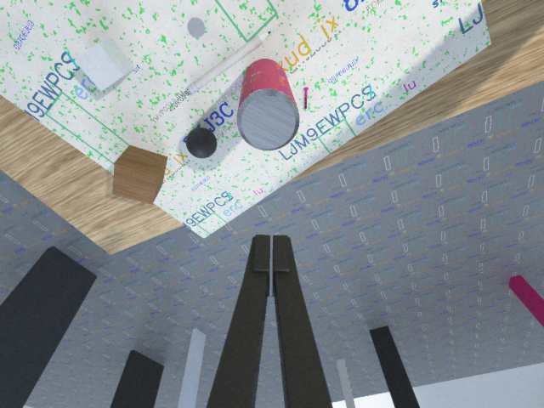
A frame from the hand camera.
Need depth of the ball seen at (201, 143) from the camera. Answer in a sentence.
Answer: The distance between the lens and the ball seen at (201, 143) is 33.2 cm.
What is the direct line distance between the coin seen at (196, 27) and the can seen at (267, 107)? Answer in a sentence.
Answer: From the coin seen at (196, 27) to the can seen at (267, 107) it is 15.6 cm.
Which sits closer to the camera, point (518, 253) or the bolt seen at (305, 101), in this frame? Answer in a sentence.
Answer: For point (518, 253) versus the bolt seen at (305, 101), closer to the camera is the bolt seen at (305, 101).
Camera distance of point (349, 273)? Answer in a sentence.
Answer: The depth of point (349, 273) is 199.0 cm.
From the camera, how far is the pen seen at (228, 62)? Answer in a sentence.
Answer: The pen seen at (228, 62) lies at roughly 30.3 cm from the camera.
